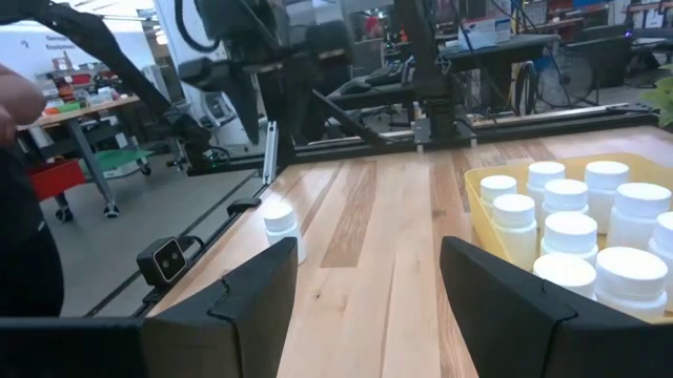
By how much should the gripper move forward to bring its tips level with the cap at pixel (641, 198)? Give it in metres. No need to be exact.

0.17 m.

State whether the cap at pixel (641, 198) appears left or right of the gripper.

Right.

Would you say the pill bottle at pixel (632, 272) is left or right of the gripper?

Right.

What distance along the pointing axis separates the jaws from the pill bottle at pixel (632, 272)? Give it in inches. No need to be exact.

3 in.

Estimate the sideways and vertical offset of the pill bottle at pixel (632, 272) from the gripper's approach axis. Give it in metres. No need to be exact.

Right 0.18 m, down 0.07 m.

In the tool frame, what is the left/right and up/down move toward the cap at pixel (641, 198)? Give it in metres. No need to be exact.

Right 0.24 m, down 0.05 m.

